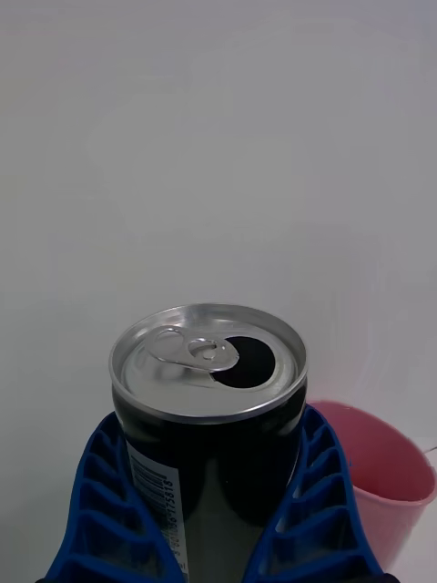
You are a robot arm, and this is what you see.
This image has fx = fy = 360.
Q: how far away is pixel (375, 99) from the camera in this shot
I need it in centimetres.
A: 34.2 cm
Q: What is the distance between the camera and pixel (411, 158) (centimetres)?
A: 40.0 cm
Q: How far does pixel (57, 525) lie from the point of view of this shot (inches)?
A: 12.4 in
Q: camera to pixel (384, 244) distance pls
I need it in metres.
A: 0.427 m
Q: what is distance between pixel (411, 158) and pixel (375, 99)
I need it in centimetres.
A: 9.4 cm
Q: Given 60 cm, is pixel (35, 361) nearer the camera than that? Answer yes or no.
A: Yes
